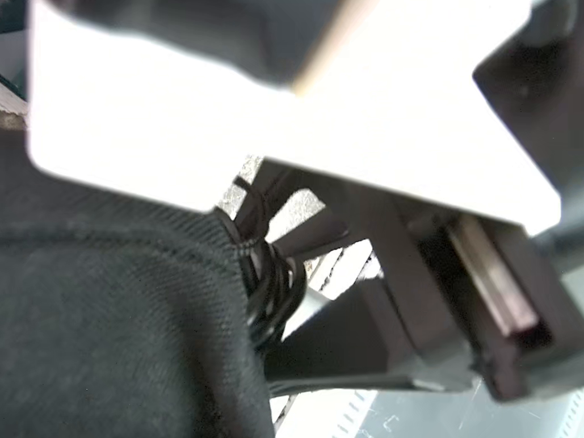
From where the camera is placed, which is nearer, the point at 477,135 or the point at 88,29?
the point at 88,29

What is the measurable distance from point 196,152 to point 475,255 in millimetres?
65

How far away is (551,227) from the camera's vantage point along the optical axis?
0.290 ft

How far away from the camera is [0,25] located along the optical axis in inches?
7.79

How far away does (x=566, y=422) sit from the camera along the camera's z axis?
554 mm

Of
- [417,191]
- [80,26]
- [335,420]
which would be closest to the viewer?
[80,26]

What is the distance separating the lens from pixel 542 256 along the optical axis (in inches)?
3.01

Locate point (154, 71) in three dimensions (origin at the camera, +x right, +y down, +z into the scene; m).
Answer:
(-0.015, -0.015, 0.041)

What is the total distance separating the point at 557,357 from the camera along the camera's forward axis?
2.68 inches

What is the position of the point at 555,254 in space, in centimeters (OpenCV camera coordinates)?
(6.0, 0.8, 9.2)

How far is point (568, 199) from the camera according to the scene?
8.6 centimetres

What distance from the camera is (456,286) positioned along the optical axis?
0.289 ft

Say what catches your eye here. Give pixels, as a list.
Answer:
- cord (267, 290)

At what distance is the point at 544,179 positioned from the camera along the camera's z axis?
8.0cm

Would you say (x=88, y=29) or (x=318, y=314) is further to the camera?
(x=318, y=314)

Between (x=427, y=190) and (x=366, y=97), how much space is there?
22 mm

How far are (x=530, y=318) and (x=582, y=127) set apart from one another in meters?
0.039
